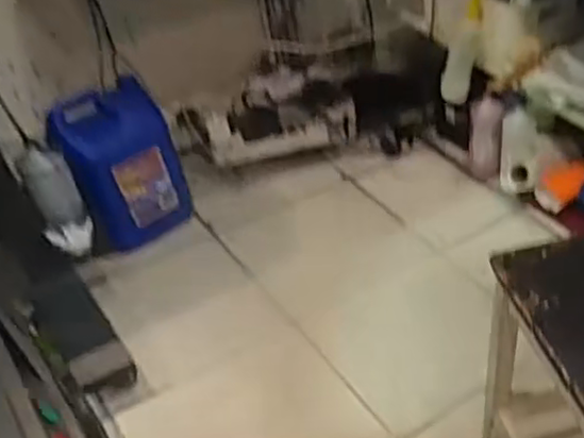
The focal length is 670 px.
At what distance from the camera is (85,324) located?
4.925 feet

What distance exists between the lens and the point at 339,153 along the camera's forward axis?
1.92m

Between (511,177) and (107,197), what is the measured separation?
912mm

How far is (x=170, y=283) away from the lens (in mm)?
1640

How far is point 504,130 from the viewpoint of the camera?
163.5 cm

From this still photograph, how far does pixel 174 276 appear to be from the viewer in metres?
1.66

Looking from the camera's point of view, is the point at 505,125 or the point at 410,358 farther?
the point at 505,125

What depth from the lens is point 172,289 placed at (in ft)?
5.34

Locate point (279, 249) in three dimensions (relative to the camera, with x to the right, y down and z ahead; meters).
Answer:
(-0.024, 0.078, 1.718)

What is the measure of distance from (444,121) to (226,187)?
615 mm

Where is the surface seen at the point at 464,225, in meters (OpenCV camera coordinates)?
(0.420, 0.012, 1.635)

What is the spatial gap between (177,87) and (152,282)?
1.743 ft

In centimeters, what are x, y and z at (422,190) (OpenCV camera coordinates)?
(34.2, -7.6, 177.6)

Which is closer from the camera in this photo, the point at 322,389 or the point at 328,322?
the point at 322,389

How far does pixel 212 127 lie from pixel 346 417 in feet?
2.73

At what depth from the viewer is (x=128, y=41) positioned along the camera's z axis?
1.78 metres

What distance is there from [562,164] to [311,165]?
679 mm

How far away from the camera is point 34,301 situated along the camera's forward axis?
1477mm

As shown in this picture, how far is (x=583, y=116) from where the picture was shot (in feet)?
4.45

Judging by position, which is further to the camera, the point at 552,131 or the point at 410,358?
the point at 552,131

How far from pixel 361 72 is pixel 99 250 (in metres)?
0.91
